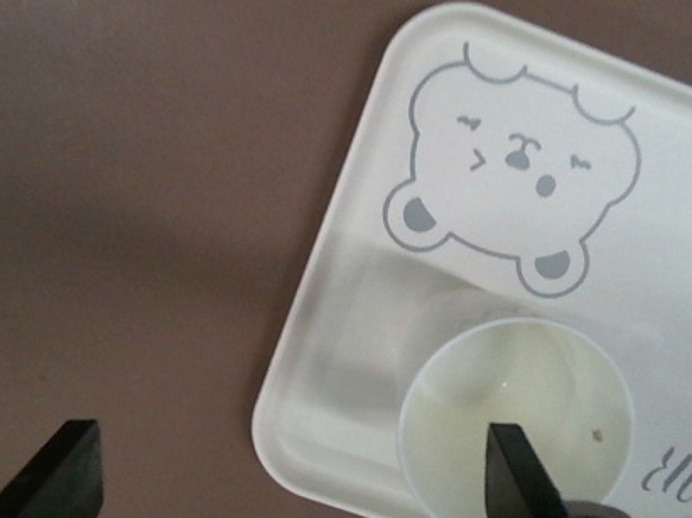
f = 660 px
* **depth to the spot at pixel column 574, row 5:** 10.6 inches
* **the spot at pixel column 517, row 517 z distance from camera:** 5.0 inches
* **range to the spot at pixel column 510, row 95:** 10.7 inches
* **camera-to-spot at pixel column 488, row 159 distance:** 10.9 inches
